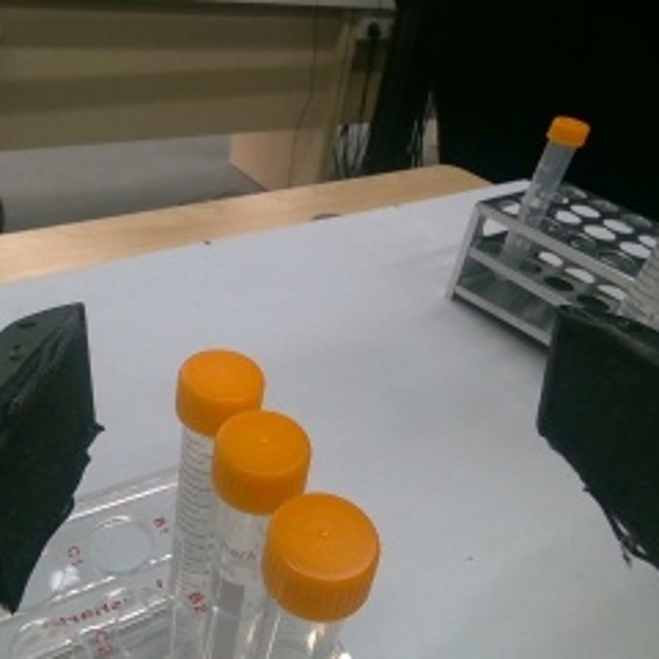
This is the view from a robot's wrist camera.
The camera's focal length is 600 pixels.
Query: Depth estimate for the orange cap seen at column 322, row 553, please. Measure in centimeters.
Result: The orange cap seen at column 322, row 553 is at a depth of 10.4 cm.
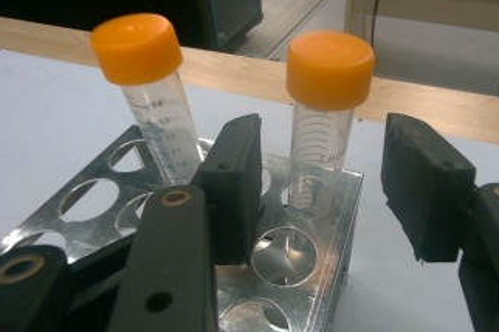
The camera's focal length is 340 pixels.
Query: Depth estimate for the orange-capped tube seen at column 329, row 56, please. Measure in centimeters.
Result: The orange-capped tube seen at column 329, row 56 is at a depth of 7.7 cm.
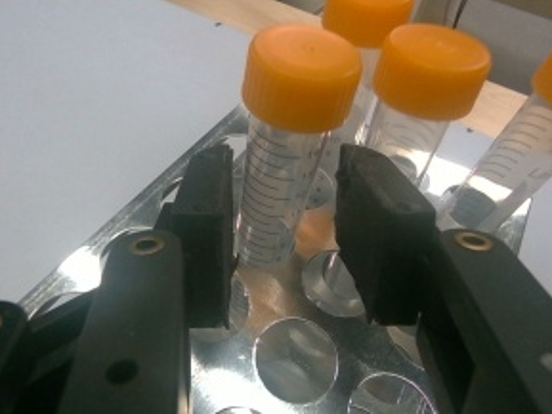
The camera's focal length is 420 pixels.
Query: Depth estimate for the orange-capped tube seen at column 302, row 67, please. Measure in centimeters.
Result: The orange-capped tube seen at column 302, row 67 is at a depth of 6.9 cm.
